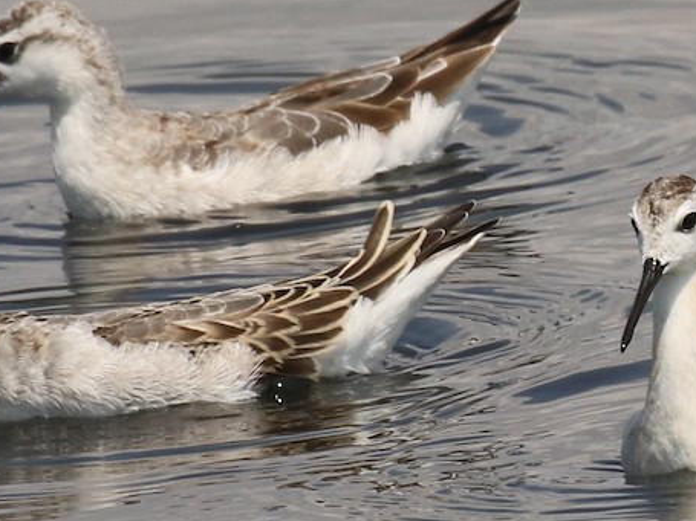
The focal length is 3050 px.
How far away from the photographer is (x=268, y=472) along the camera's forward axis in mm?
13098

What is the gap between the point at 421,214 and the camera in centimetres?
1762

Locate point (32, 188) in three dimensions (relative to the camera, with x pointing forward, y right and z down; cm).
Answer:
(1923, -198, -45)

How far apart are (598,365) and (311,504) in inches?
86.1

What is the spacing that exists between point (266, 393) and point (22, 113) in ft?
24.2

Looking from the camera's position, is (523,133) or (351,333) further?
(523,133)

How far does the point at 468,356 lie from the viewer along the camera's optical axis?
14.7m

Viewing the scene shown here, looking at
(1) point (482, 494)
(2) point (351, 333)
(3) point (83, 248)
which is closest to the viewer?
(1) point (482, 494)

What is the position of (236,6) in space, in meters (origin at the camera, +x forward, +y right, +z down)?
(21.90, -0.80, -1.82)

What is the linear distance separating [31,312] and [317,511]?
4.05 m

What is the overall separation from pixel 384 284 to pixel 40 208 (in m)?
4.50

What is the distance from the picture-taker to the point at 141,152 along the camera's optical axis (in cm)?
1839

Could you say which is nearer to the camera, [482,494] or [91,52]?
[482,494]

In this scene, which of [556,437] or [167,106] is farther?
[167,106]

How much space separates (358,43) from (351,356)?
6665 millimetres

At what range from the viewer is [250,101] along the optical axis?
20167 millimetres

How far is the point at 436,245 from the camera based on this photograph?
15.1 meters

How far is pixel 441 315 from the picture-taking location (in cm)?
1555

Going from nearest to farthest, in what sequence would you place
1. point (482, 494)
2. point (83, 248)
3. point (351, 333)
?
1. point (482, 494)
2. point (351, 333)
3. point (83, 248)

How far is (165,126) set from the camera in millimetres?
18594

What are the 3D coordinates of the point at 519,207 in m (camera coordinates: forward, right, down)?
(17.36, 0.97, -0.30)

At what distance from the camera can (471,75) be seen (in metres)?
19.1

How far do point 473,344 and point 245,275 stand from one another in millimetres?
2184
